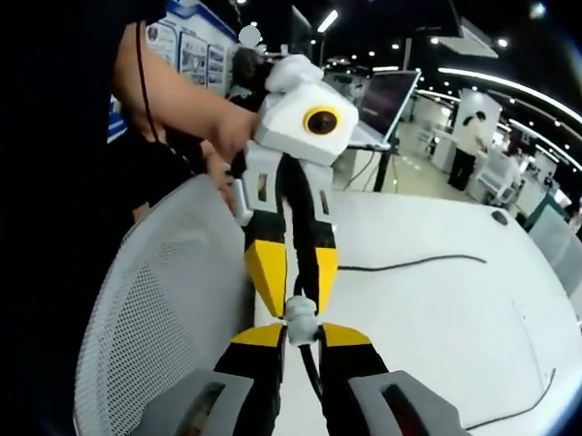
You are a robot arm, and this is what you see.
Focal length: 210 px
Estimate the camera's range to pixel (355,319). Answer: About 26.5 cm from the camera.
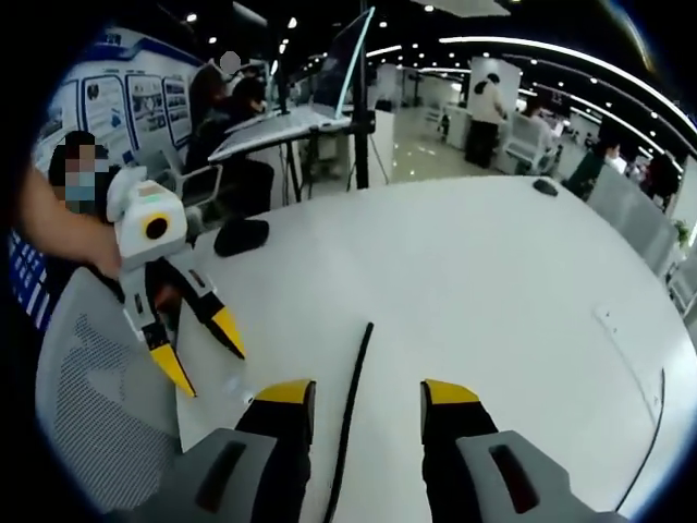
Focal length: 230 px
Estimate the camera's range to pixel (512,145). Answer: About 208.6 cm from the camera.
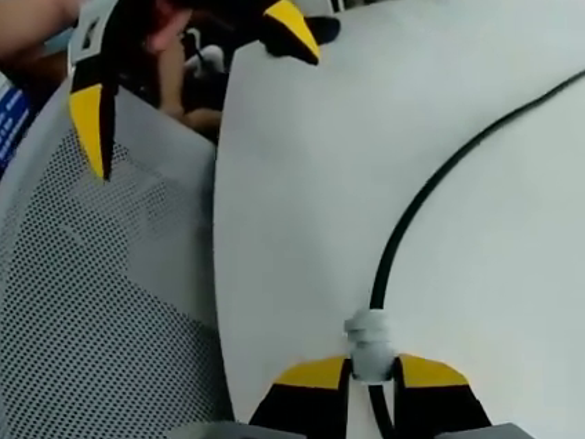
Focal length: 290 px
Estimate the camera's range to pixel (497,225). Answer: About 14.3 cm from the camera.
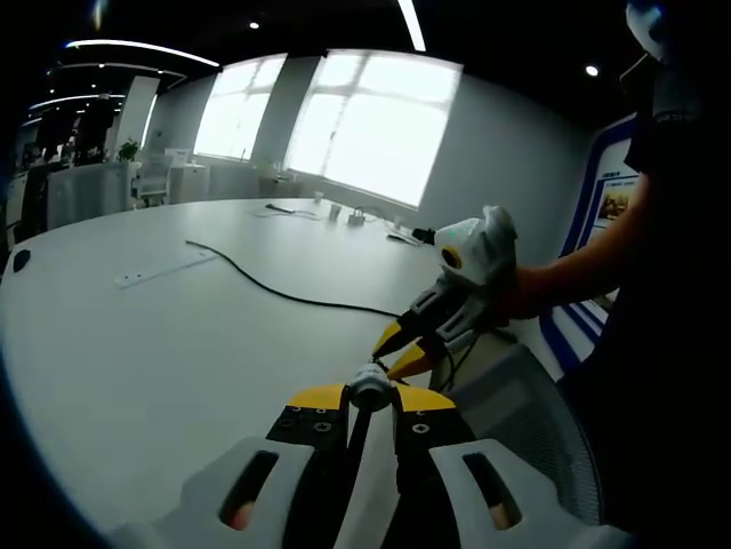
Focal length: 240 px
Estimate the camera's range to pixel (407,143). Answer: About 224.9 cm from the camera.
